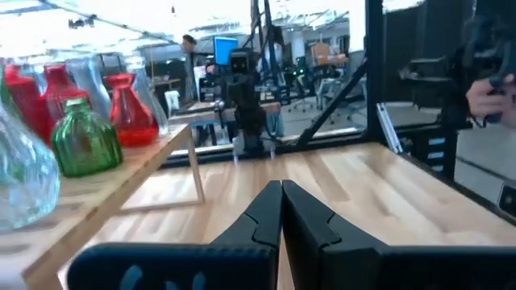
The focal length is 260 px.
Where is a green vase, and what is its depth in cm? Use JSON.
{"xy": [85, 141], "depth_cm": 27.9}
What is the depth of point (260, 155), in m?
0.77
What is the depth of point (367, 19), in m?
0.68
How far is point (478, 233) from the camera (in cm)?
35.5
